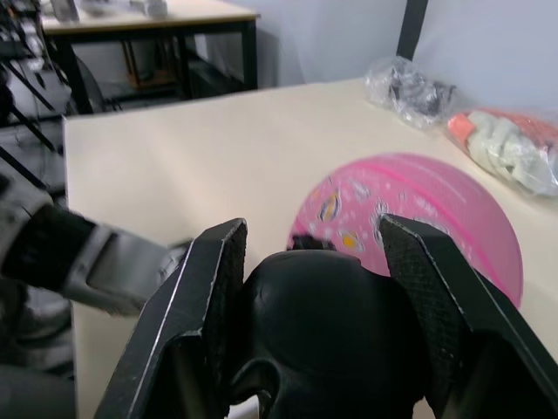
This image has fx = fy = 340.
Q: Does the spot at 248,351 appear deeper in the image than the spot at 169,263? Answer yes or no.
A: no
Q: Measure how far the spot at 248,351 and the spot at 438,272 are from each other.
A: around 39mm
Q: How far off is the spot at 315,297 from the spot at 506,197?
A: around 550mm
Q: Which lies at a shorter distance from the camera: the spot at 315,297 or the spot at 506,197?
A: the spot at 315,297
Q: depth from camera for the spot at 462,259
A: around 67mm
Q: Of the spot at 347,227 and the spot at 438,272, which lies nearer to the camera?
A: the spot at 438,272
